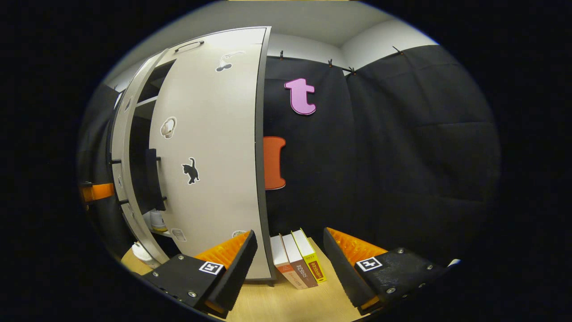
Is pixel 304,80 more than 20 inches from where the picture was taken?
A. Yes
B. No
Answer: A
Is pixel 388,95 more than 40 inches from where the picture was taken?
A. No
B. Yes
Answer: A
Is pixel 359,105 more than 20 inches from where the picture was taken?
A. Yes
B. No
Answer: A
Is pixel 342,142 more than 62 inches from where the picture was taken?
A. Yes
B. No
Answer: B
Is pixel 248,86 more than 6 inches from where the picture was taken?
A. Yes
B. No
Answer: A
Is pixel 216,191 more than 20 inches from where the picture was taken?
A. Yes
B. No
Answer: B
